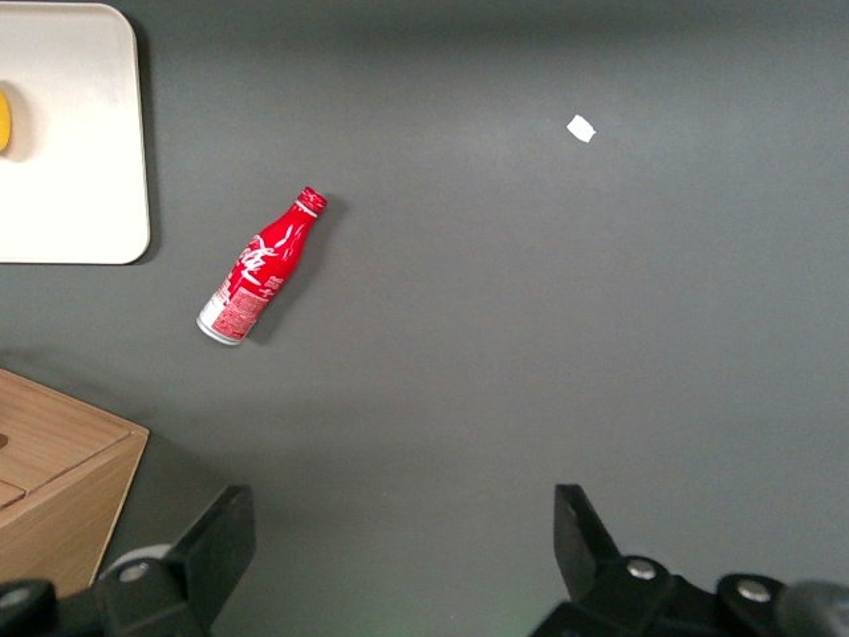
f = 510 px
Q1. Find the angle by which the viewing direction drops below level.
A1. 82°

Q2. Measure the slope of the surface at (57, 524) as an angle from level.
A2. 90°

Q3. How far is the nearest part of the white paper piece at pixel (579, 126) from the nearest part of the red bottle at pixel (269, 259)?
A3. 27.2 cm

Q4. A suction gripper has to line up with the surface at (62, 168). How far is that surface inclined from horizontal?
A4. 1°

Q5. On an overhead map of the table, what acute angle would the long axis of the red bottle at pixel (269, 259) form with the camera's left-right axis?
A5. 52°

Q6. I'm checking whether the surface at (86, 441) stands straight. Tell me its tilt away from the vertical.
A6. 2°

